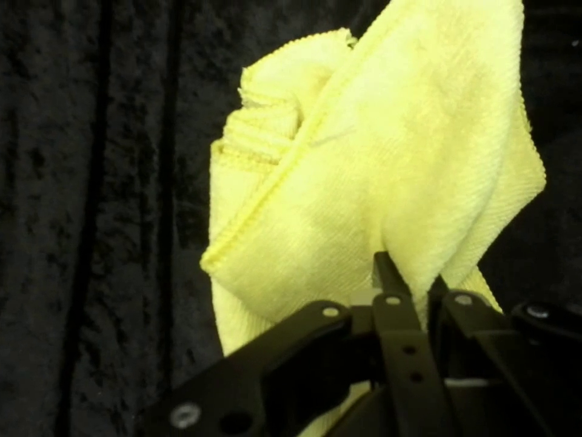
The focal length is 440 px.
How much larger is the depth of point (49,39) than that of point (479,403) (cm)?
12.5 centimeters

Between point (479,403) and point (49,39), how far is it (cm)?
22.7 centimeters

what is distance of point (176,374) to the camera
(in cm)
22.7 centimeters

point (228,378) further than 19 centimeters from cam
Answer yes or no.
No

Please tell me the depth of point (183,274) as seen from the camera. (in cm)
21.9 centimeters

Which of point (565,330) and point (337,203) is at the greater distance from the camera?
Point (337,203)

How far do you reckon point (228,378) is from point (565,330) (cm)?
8.3 centimeters

